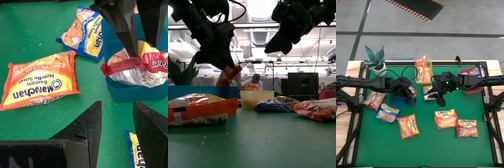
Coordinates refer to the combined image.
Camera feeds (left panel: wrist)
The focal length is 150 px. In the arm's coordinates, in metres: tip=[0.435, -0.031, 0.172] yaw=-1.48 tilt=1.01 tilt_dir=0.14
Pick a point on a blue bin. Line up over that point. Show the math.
Blue bin: at (144, 91)
Going straight down, the gripper lands at: (120, 158)
Gap right in the image: about 0.045 m
Gap up in the image: about 0.094 m
Image right, in the arm's axes = (cos(yaw), sin(yaw)) = (cos(-1.48), sin(-1.48)) = (0.091, -0.996)
Image up, in the arm's axes = (-sin(yaw), cos(yaw)) = (0.996, 0.091)
Move = gap right * image right + gap up * image up = 0.045 * (0.091, -0.996) + 0.094 * (0.996, 0.091) = (0.098, -0.036) m
Goal = tip + move = (0.435, -0.031) + (0.098, -0.036) = (0.533, -0.067) m
Distance to move = sqrt(0.098^2 + (-0.036)^2) = 0.104 m
Lined up before the move (within 0.02 m)? 0.104 >= 0.02, so no
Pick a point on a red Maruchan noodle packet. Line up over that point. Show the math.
Red Maruchan noodle packet: at (154, 66)
Going straight down, the gripper lands at: (120, 158)
Gap right in the image: about 0.046 m
Gap up in the image: about 0.082 m
Image right, in the arm's axes = (cos(yaw), sin(yaw)) = (cos(-1.48), sin(-1.48)) = (0.091, -0.996)
Image up, in the arm's axes = (-sin(yaw), cos(yaw)) = (0.996, 0.091)
Move = gap right * image right + gap up * image up = 0.046 * (0.091, -0.996) + 0.082 * (0.996, 0.091) = (0.086, -0.038) m
Goal = tip + move = (0.435, -0.031) + (0.086, -0.038) = (0.521, -0.069) m
Distance to move = sqrt(0.086^2 + (-0.038)^2) = 0.094 m
Lined up before the move (within 0.02 m)? 0.094 >= 0.02, so no
